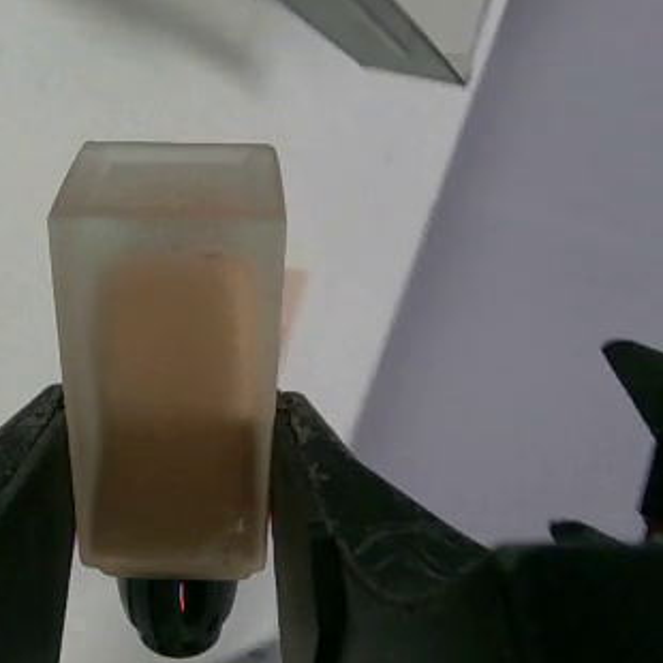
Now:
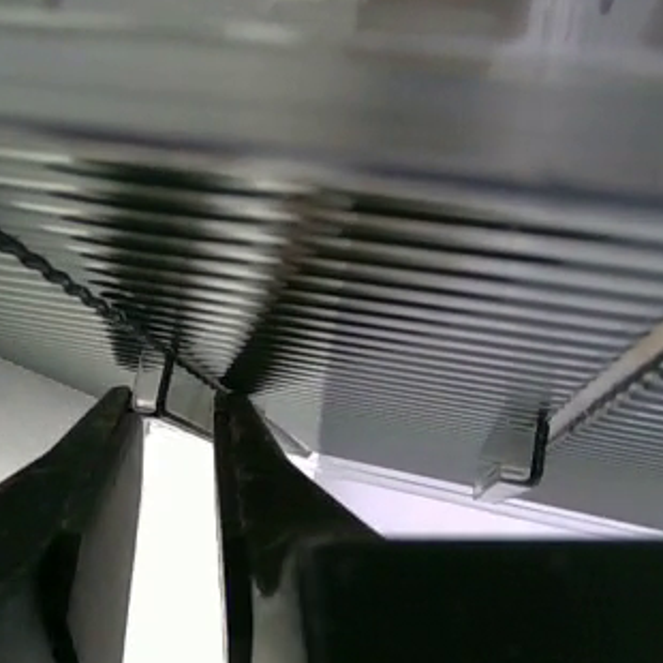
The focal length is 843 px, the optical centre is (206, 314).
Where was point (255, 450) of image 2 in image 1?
on the gripper
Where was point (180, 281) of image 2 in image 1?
out of view
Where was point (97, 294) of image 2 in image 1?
out of view
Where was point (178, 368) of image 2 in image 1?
out of view
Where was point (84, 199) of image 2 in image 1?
out of view
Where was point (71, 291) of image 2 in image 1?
out of view
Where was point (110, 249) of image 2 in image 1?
out of view
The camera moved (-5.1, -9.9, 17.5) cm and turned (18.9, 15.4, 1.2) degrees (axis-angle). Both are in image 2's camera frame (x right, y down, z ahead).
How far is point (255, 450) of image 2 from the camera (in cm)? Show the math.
Match in image 1: it moves with the camera, so can't triangulate
Depth by eye ≈ 11.0 cm
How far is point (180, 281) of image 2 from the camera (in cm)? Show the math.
Match in image 1: out of view, so can't triangulate
Depth by eye ≈ 8.4 cm
